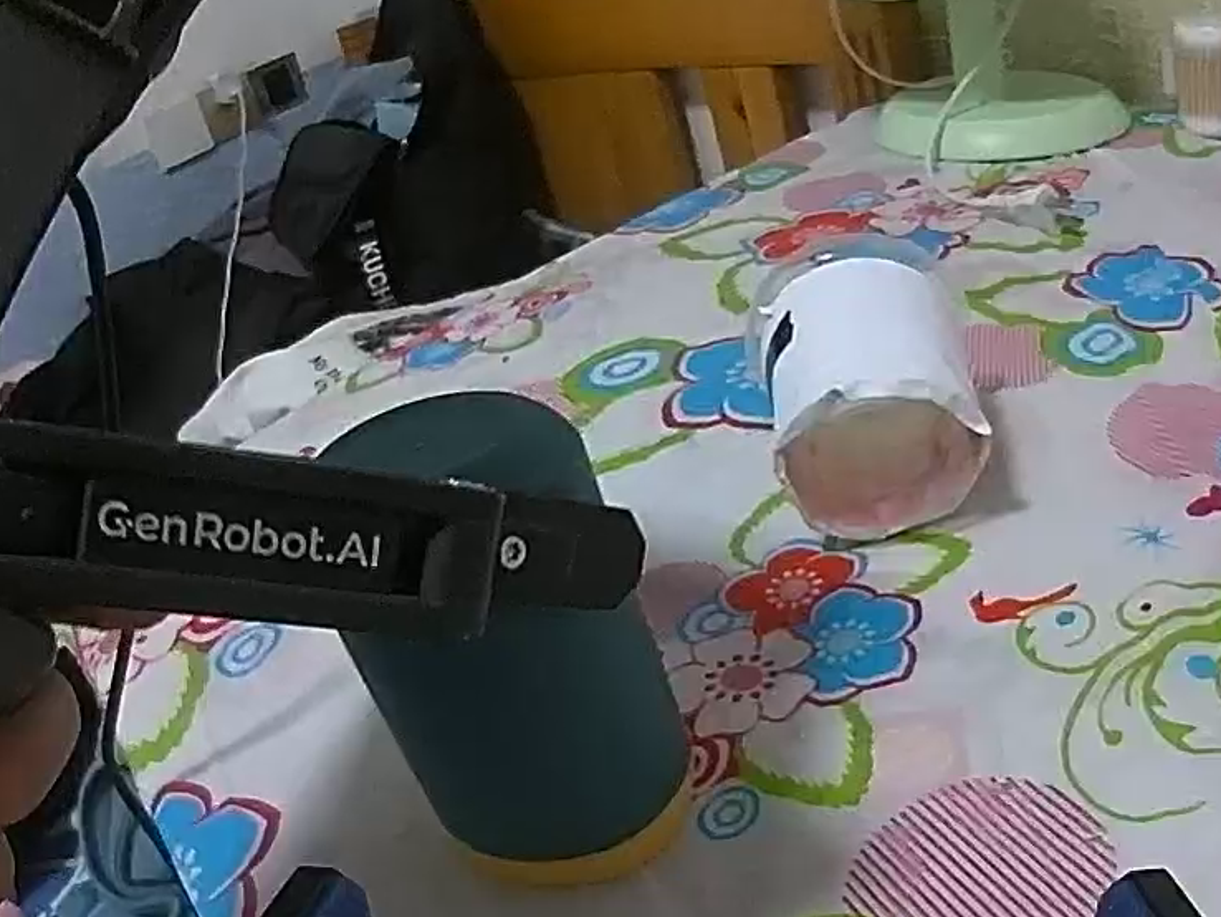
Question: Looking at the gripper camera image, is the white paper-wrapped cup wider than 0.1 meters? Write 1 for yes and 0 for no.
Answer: 0

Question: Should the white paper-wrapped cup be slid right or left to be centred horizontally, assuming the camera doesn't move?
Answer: left

